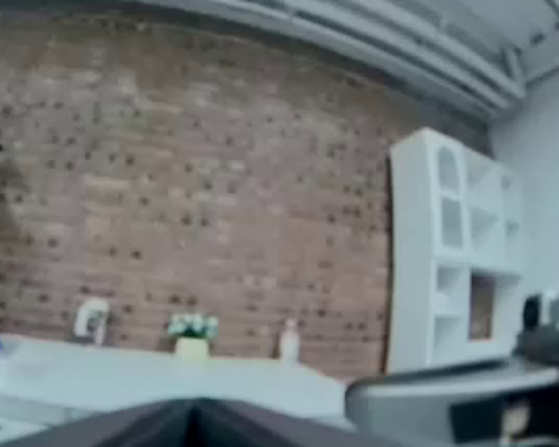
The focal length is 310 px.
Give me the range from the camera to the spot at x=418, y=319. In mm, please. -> 1499mm
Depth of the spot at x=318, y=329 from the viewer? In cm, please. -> 149.7cm
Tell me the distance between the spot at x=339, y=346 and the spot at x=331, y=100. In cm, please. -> 133.3cm
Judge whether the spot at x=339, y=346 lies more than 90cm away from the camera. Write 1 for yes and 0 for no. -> 1
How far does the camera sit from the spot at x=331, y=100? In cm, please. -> 181.4cm
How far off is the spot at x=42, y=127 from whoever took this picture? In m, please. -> 1.090m
